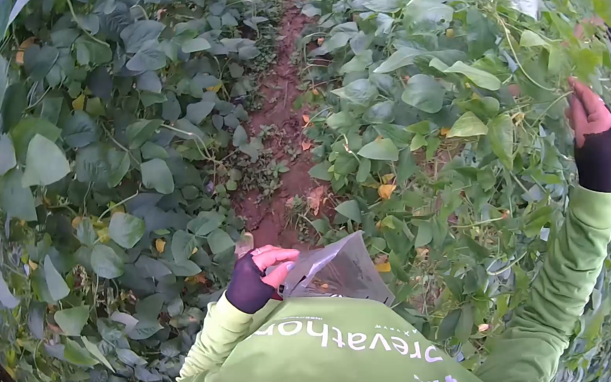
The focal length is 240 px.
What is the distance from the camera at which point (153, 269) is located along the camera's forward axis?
2.250 feet

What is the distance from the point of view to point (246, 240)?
1.20 m

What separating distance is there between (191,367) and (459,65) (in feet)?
2.05

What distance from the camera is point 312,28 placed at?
1.33 m

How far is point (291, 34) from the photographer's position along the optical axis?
1890 millimetres

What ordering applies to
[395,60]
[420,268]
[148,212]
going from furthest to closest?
[420,268]
[148,212]
[395,60]

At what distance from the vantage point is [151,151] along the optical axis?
643 millimetres

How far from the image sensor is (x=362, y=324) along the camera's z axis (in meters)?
0.31

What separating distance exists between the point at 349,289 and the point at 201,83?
102.7cm

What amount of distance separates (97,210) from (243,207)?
0.89 metres

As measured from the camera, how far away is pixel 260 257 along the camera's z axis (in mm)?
354

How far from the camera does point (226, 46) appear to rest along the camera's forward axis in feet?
3.39

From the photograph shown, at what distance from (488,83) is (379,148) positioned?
320 mm

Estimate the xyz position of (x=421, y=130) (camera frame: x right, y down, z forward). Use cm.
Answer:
(27.7, -14.6, 51.2)

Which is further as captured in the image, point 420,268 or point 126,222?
point 420,268

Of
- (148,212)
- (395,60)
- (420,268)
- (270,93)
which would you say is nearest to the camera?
(395,60)

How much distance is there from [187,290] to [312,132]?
959 millimetres

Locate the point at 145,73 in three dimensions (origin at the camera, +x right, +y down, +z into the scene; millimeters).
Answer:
(-480, -352, 537)

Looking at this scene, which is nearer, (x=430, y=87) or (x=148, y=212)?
(x=430, y=87)

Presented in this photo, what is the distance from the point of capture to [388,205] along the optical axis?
2.621 ft

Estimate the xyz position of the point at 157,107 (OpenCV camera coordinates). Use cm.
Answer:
(-56.1, -31.6, 74.6)

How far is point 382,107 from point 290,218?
0.96 meters
